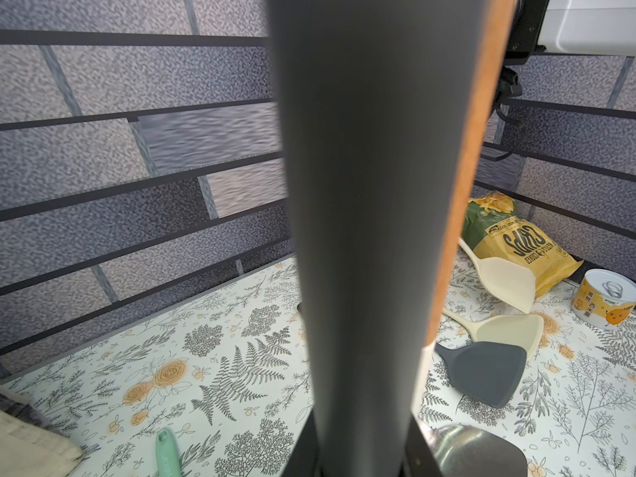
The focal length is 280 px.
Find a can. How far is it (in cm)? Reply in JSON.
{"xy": [604, 300], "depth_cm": 44.0}
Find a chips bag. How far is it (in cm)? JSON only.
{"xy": [498, 235], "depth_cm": 55.1}
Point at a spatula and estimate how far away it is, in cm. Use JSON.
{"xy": [506, 278], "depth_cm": 46.4}
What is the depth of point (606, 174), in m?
0.52
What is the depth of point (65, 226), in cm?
39.5
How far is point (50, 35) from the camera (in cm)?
32.5
